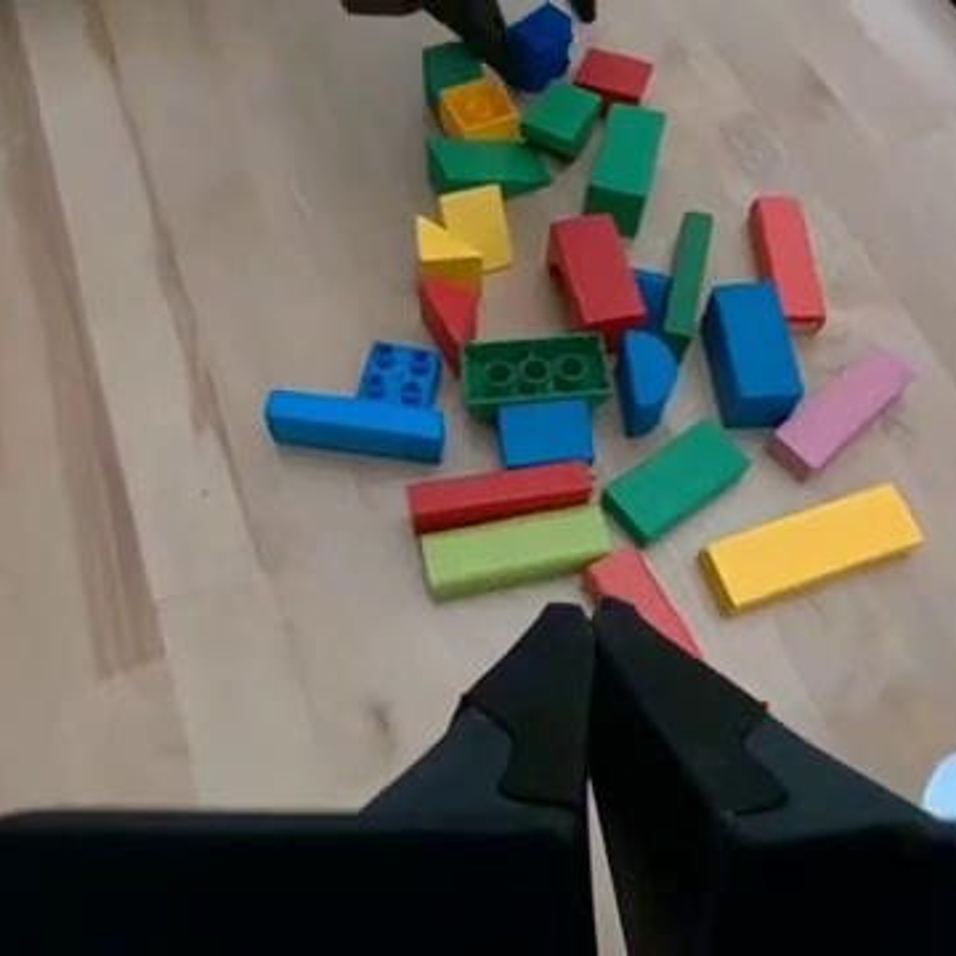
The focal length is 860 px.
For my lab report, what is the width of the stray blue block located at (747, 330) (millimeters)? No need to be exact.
37 mm
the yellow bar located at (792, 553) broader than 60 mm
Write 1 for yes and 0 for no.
0
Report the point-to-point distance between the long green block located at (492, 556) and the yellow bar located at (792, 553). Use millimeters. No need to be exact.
124 mm
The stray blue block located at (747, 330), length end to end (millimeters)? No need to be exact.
66 mm
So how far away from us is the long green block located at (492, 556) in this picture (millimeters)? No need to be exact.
348 mm
